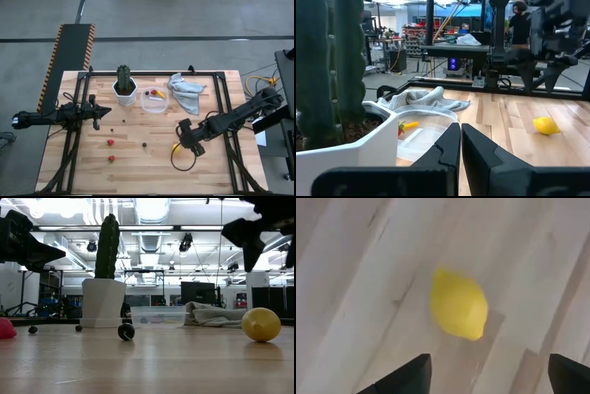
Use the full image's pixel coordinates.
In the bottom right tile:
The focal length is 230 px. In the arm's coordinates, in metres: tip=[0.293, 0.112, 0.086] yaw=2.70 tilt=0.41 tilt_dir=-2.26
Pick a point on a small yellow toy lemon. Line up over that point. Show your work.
Small yellow toy lemon: pixel (458, 304)
Spot straight below the gripper: (474, 350)
Offset right in the image ~ -0.016 m
Offset up in the image ~ 0.037 m
Image right, in the arm's axes = (cos(yaw), sin(yaw)) = (cos(2.70), sin(2.70)) = (-0.904, 0.427)
Image up, in the arm's axes = (-sin(yaw), cos(yaw)) = (-0.427, -0.904)
Move = offset right * image right + offset up * image up = -0.016 * (-0.904, 0.427) + 0.037 * (-0.427, -0.904) = (-0.001, -0.040) m
New position = tip + move = (0.293, 0.112) + (-0.001, -0.040) = (0.292, 0.072) m
Length of the move = sqrt((-0.001)**2 + (-0.040)**2) = 0.040 m
Already lined up (within 0.02 m)? 0.040 >= 0.02, so no
